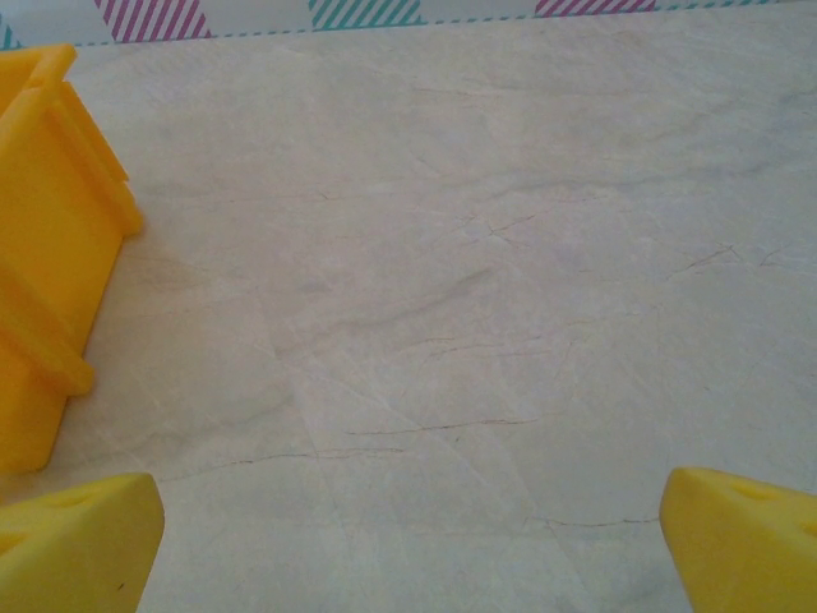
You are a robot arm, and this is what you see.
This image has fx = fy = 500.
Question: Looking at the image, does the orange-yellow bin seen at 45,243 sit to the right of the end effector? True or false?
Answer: false

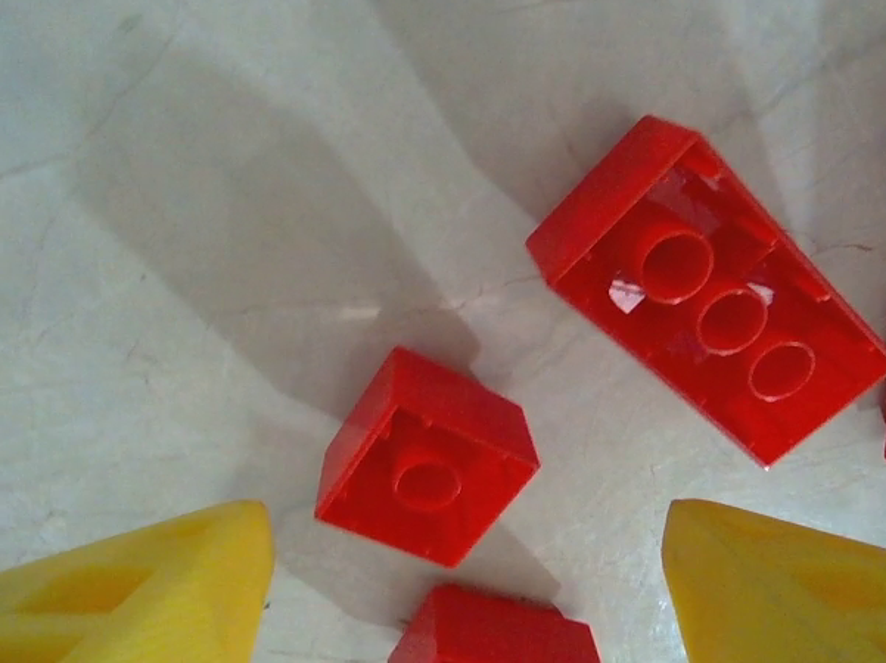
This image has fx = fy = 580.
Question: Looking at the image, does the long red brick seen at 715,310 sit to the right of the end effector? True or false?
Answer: true

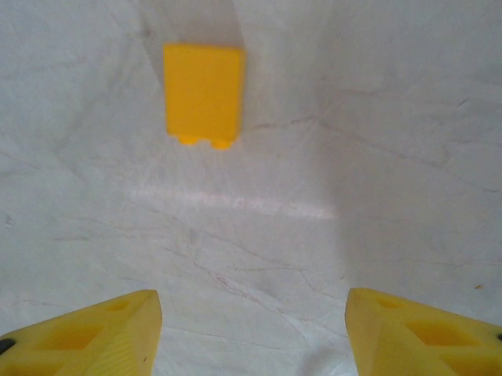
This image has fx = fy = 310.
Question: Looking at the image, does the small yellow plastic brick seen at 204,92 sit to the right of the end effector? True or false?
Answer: false

